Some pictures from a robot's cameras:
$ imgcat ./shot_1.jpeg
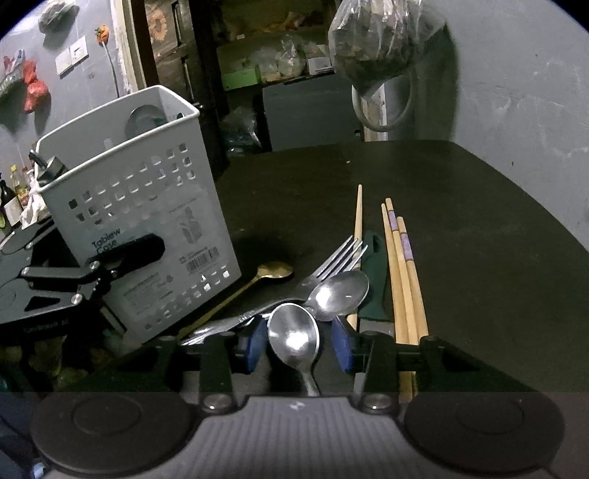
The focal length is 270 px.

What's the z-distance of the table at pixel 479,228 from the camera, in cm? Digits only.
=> 23.8
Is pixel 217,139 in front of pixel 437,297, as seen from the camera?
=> Nope
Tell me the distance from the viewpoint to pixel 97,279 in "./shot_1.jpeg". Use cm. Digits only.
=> 12.2
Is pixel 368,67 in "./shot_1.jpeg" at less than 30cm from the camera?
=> Nope
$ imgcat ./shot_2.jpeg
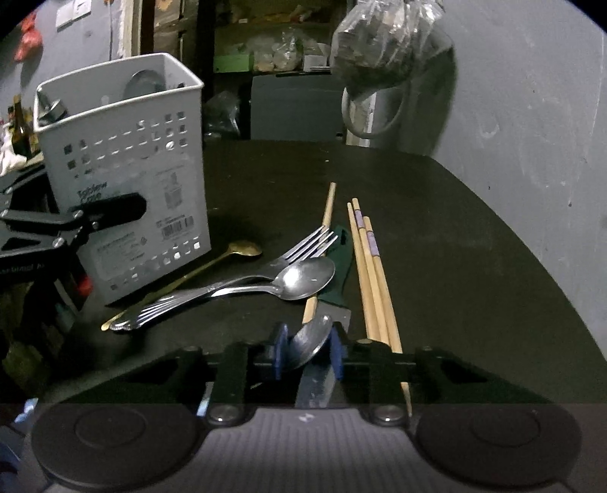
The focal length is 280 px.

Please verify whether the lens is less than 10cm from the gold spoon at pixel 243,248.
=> Nope
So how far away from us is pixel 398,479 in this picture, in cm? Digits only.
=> 3.5
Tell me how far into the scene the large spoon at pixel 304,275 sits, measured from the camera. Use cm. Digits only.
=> 19.7
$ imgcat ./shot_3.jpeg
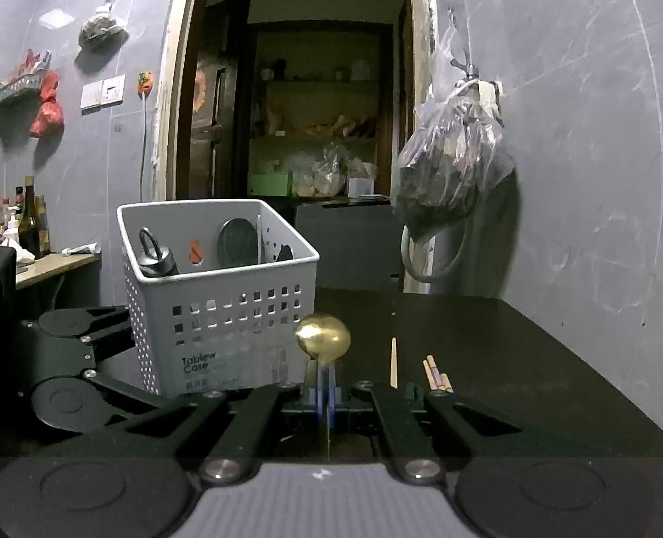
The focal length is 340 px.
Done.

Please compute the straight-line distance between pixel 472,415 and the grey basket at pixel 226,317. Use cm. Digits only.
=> 14.5
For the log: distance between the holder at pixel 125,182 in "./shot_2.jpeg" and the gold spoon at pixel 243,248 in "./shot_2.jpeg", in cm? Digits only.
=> 11.4
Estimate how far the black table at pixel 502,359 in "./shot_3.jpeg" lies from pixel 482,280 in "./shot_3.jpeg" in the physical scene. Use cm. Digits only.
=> 39.8
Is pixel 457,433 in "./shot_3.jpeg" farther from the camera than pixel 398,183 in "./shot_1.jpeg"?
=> Nope
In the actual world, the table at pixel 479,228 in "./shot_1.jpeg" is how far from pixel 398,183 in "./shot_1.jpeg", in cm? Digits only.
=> 13.4
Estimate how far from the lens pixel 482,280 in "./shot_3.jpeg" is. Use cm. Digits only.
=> 73.9
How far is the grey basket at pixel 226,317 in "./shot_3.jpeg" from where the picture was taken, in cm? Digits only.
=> 18.5
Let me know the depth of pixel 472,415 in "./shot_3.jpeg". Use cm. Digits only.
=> 7.6
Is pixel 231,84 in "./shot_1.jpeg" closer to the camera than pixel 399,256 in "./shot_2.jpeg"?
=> Nope
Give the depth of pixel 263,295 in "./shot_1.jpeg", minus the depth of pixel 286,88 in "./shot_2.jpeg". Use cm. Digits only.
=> -74.6
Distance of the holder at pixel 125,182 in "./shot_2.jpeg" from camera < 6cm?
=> Nope
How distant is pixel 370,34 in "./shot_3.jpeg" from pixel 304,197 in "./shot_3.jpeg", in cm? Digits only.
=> 118.5
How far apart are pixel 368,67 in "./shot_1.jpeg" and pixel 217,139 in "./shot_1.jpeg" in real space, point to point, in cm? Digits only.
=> 127.1
